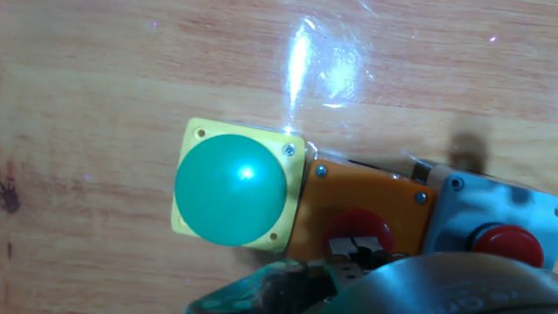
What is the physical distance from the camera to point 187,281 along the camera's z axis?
0.311 metres

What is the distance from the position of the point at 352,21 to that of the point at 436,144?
0.107m

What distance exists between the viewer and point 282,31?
28.7 cm

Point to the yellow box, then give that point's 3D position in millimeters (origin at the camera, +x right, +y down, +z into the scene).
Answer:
[232, 188], at (-28, 16, 210)

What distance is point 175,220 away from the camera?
237mm

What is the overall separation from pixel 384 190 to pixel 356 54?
10.9cm

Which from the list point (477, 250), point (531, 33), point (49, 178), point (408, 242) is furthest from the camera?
point (49, 178)

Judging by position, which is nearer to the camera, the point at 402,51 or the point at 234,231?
the point at 234,231

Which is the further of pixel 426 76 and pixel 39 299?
pixel 39 299

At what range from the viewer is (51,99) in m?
0.305

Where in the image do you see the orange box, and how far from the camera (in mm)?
[362, 205], 230 mm

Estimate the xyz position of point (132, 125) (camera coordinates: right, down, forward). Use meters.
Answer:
(-0.116, -0.026, 0.302)

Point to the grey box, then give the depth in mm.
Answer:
(493, 209), 218 mm

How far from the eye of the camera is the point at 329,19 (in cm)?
28.4

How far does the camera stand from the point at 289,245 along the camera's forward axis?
0.779 ft

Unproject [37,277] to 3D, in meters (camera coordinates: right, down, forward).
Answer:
(-0.200, 0.096, 0.320)

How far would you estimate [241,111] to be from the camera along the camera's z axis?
295 millimetres

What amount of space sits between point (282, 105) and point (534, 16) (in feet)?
0.605

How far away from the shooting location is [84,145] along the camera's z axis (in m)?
0.306

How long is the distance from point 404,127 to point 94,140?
0.768 ft
